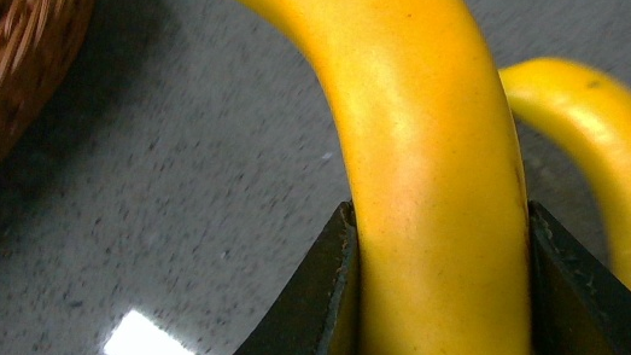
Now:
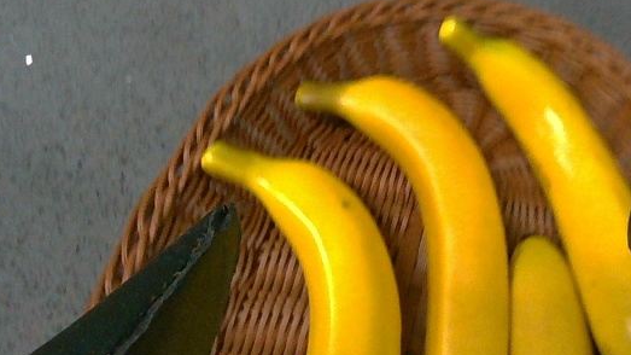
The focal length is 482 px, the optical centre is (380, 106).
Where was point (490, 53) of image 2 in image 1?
out of view
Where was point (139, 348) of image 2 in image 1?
on the gripper
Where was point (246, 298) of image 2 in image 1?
out of view
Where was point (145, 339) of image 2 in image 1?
on the gripper
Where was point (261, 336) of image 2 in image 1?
out of view
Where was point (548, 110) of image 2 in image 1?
out of view
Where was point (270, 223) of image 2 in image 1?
out of view
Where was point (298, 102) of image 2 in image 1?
out of view
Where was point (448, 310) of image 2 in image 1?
out of view
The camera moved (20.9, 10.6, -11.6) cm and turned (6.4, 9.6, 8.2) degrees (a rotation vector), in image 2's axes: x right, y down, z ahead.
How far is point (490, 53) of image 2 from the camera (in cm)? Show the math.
In image 1: out of view, so can't triangulate
Depth: about 26.7 cm
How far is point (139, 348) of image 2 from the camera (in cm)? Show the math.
In image 1: it moves with the camera, so can't triangulate
Depth: about 6.5 cm
